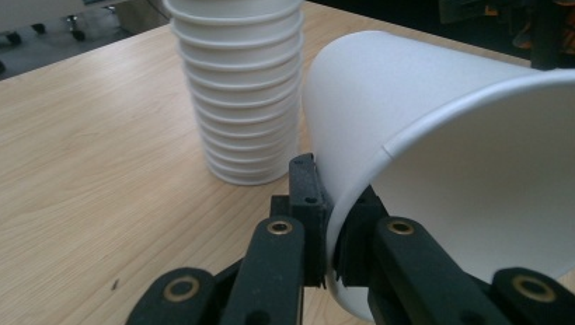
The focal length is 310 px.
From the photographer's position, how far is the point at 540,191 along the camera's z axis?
4.46 inches

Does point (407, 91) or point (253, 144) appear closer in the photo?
point (407, 91)

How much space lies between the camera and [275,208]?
0.295 ft

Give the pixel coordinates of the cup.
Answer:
[442,154]

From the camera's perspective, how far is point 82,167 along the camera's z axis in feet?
0.91

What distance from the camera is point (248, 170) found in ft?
0.83

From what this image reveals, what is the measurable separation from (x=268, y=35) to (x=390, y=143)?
0.14 metres

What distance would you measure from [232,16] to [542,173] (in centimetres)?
16.2

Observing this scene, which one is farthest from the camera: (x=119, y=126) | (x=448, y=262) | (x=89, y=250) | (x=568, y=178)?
(x=119, y=126)

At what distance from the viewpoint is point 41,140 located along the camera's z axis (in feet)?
0.99

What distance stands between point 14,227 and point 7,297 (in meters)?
0.06

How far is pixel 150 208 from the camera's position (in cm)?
24.8

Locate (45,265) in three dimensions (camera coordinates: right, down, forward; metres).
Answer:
(-0.168, 0.072, 0.211)

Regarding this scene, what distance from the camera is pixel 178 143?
0.30 metres

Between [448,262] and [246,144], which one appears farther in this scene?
[246,144]

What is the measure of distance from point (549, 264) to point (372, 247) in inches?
3.43

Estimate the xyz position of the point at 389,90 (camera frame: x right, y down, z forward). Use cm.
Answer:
(2.7, -1.9, 8.2)

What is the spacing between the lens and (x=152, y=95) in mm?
362
